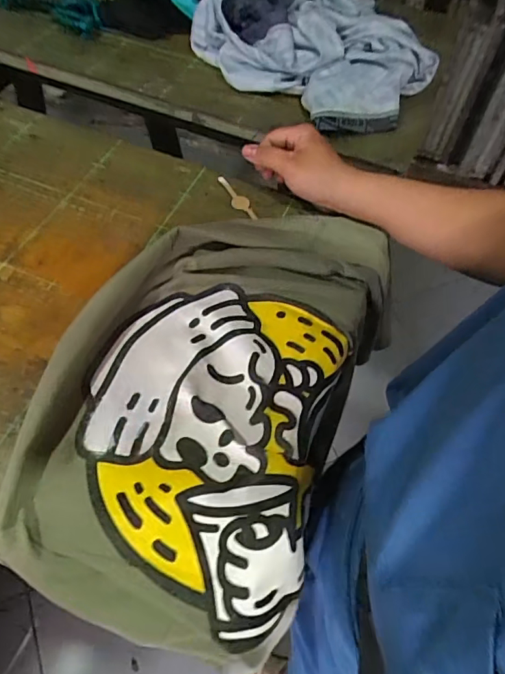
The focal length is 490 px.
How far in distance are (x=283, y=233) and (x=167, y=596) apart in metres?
0.312

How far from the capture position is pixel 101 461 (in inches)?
13.64

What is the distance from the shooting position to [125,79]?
2.108 ft

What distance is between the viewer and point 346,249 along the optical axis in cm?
46.5

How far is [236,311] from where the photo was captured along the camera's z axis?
42.1 cm

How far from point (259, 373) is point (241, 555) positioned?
13.4 cm

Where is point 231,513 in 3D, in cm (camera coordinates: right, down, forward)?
(-1.4, 11.6, 32.1)

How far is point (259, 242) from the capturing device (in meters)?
0.445

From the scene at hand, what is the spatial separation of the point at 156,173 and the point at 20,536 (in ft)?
1.216

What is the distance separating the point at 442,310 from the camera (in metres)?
0.704

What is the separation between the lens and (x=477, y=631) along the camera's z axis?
0.197 m

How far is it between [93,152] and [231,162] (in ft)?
0.647

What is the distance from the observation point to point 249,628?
293mm

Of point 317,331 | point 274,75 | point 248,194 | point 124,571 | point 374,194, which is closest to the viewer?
point 124,571

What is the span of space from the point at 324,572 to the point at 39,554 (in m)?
0.201

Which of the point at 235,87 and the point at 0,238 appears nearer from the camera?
the point at 0,238

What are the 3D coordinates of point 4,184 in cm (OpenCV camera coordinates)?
(-25.5, -15.6, 50.7)

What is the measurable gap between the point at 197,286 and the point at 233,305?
0.036m

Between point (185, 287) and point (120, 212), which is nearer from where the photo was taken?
point (185, 287)

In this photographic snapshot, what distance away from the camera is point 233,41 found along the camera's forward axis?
62.7 centimetres

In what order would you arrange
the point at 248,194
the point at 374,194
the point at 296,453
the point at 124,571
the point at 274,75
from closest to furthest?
the point at 124,571 < the point at 296,453 < the point at 374,194 < the point at 248,194 < the point at 274,75

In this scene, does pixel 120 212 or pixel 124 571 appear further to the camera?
pixel 120 212

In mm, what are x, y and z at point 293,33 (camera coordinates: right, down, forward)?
(50, -367, 589)
